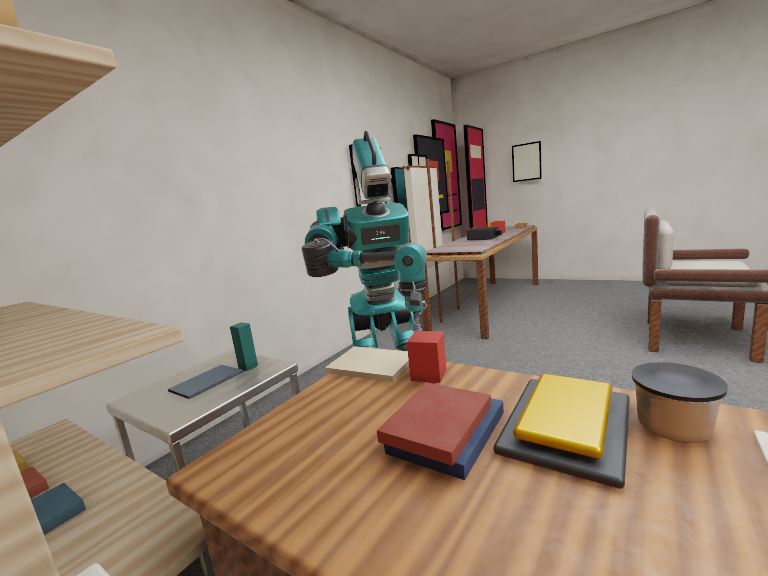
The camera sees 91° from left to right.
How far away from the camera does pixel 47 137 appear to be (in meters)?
1.629

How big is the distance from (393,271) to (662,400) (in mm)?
955

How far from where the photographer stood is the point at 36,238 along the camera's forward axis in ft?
5.281

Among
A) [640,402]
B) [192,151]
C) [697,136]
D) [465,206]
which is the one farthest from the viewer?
[465,206]

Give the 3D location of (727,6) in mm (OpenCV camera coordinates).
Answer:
(3156, -2586, 3460)

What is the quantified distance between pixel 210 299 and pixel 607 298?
12.188 ft

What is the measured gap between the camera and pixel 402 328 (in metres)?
3.694

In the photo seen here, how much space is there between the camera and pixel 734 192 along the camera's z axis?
3.741 metres

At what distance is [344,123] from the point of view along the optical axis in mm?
3240

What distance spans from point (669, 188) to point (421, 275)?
4.409m

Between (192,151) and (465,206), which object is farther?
(465,206)

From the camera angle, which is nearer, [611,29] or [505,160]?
[611,29]

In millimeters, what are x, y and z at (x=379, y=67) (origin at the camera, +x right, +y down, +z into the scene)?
(-43, -2131, 3639)

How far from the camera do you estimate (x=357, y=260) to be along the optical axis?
998 mm

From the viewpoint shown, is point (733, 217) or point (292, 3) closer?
point (292, 3)

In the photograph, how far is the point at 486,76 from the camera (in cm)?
472.3

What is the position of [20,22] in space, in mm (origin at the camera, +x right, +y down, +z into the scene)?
(-1494, -1091, 1548)

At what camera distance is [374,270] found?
1452 mm

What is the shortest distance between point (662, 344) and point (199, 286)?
3162 mm

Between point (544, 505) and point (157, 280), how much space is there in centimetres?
209.3

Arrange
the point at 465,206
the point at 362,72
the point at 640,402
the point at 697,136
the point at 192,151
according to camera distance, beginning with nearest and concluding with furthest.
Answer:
the point at 640,402 < the point at 192,151 < the point at 362,72 < the point at 697,136 < the point at 465,206

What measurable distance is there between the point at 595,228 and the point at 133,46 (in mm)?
4602

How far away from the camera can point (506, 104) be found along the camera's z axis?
467.7 centimetres
